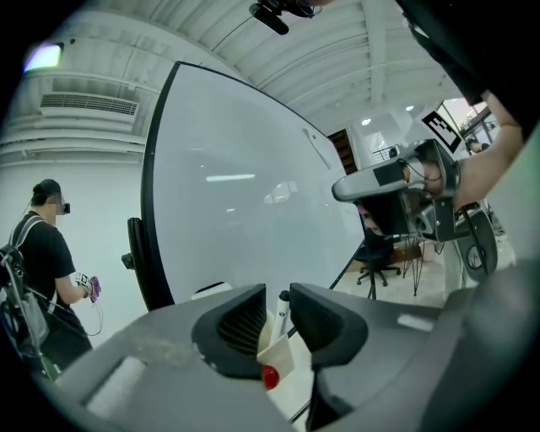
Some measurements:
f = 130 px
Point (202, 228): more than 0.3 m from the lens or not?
no
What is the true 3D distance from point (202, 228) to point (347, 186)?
0.22 m
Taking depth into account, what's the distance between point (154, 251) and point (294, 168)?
0.45 m
